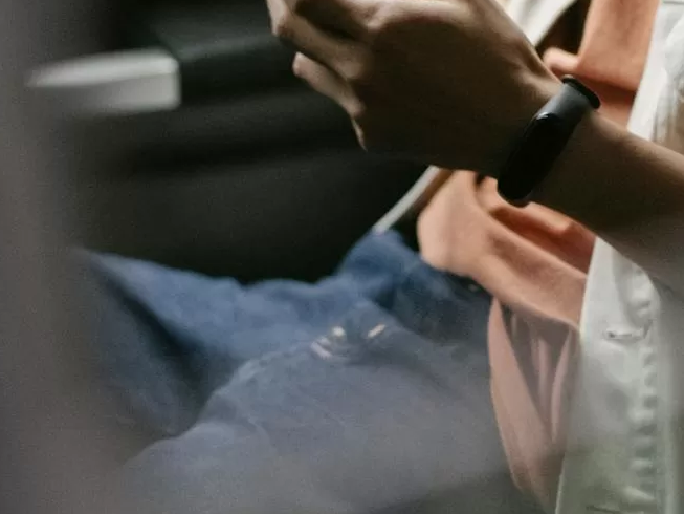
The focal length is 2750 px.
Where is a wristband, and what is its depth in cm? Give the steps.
Pixel: (546, 142)
Edge pixels: (504, 198), (582, 86)
Apparent span = √((582 - 504)² + (198 - 86)²) = 136 px
Actual span ≈ 6.0 cm
Depth = focal length · actual span / apparent span = 2750 · 6.0 / 136 = 121.3 cm
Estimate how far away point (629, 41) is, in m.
1.310
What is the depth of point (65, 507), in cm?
92.4
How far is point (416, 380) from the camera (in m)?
1.353
